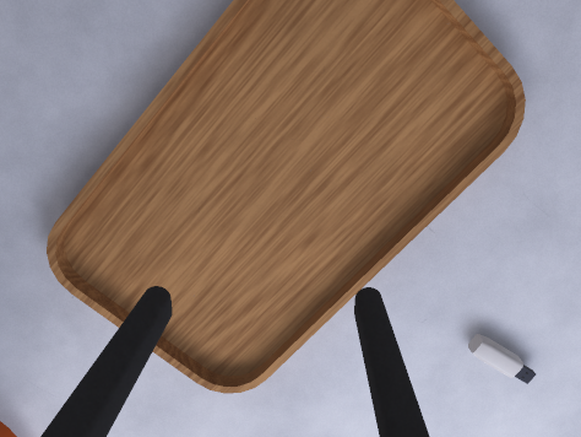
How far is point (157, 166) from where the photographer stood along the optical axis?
0.798 ft

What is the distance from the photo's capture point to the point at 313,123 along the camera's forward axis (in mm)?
235

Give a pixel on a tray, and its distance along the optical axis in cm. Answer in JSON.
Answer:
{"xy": [291, 155], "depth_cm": 24.0}

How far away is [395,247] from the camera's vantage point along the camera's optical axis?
0.244 m

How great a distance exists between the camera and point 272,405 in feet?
0.955

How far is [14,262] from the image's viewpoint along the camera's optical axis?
0.866ft

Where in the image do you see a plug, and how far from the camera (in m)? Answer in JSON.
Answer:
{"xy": [500, 359], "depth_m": 0.266}

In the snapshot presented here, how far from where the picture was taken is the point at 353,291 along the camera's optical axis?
0.252 metres

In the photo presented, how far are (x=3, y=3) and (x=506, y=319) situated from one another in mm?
311

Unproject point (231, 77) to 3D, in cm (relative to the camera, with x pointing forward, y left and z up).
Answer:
(22.9, 2.9, 6.9)

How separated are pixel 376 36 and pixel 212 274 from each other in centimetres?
15.1

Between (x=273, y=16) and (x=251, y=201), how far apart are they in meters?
0.091

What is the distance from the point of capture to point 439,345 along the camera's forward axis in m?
0.277

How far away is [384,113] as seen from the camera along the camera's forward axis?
23.3 centimetres

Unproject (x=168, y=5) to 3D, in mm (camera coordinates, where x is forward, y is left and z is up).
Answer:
(223, 57, 100)
